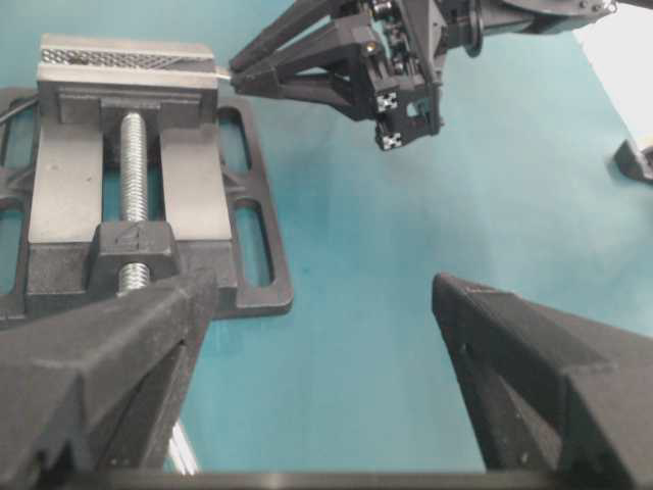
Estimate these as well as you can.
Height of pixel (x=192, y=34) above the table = 0.0 cm
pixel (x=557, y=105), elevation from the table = 0.0 cm
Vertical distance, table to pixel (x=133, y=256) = 4.7 cm
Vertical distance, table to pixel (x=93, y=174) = 2.5 cm
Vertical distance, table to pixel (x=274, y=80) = 7.6 cm
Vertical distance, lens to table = 27.0 cm
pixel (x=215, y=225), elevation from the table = 2.6 cm
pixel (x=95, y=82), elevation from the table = 5.2 cm
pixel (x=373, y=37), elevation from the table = 11.1 cm
